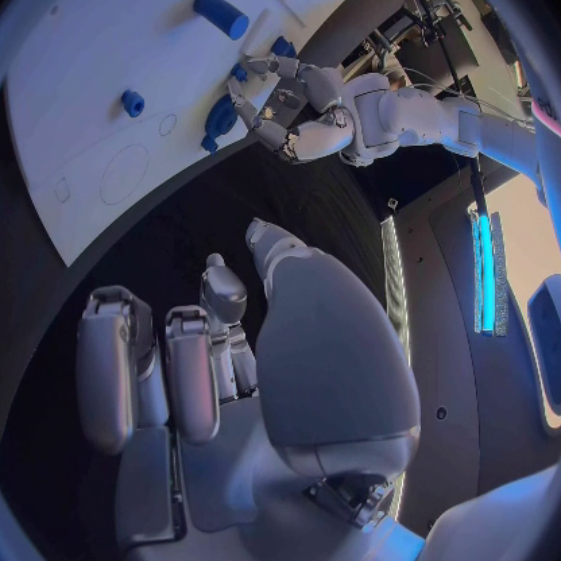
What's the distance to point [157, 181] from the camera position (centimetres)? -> The depth is 20.4 centimetres.
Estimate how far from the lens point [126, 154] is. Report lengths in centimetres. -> Approximately 12.5 centimetres.
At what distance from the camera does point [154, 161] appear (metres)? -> About 0.175 metres from the camera.
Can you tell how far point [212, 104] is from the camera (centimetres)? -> Looks like 20.1 centimetres.
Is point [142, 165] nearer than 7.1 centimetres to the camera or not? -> nope
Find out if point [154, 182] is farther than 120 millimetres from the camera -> yep
